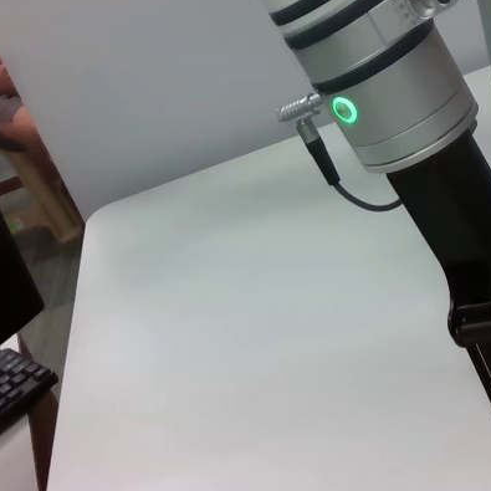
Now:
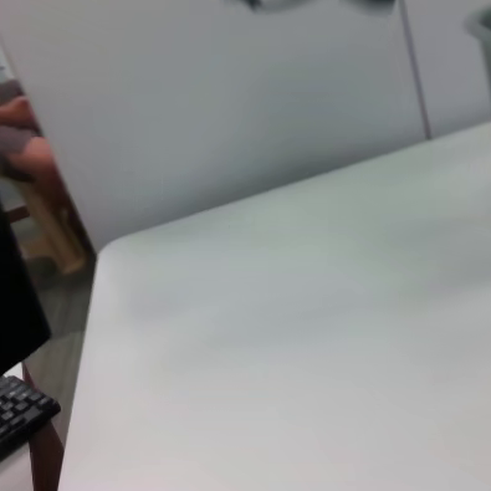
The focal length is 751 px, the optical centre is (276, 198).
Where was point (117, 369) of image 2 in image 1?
[108, 339]
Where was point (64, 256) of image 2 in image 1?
[59, 225]
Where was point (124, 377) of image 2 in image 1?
[116, 346]
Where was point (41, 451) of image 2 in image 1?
[41, 423]
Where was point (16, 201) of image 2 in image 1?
[8, 172]
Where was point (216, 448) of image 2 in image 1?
[212, 414]
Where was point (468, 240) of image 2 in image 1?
hidden
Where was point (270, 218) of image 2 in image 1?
[260, 177]
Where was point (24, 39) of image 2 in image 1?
out of view
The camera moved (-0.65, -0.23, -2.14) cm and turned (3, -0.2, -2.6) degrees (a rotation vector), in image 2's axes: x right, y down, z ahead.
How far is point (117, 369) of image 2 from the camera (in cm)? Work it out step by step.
Match in image 1: (108, 339)
Lens distortion: small
Without the rotation = (108, 339) rotated by (-3, 0.2, 2.6) degrees = (102, 372)
Shift in x = 102 - 117 = -15 px
Pixels from centre = 102 - 276 = -174 px
Depth = (focal length · move right - pixels from centre · move ahead) / shift = (751 · (-0.65) - (-174) · (-2.14)) / (-15) = (-488.15 - 372.36) / (-15) = -860.51 / (-15) = 57.4 cm
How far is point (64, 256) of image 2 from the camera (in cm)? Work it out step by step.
Match in image 1: (59, 225)
Lens distortion: small
Without the rotation = (59, 225) rotated by (-3, 0.2, 2.6) degrees = (59, 255)
Shift in x = 59 - 64 = -5 px, too small to triangulate
Depth by eye ≈ 252.5 cm
